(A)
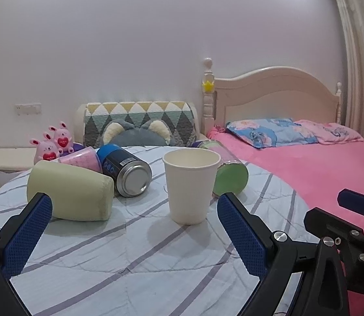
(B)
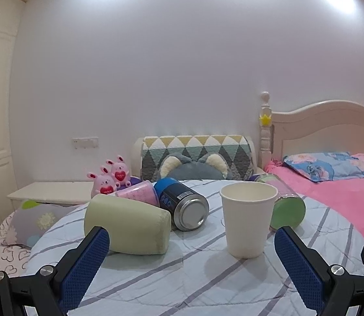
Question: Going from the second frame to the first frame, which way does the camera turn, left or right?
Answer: right

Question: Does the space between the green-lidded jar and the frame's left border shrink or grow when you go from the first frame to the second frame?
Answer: grow

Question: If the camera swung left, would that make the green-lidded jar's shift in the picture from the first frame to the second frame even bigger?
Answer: yes

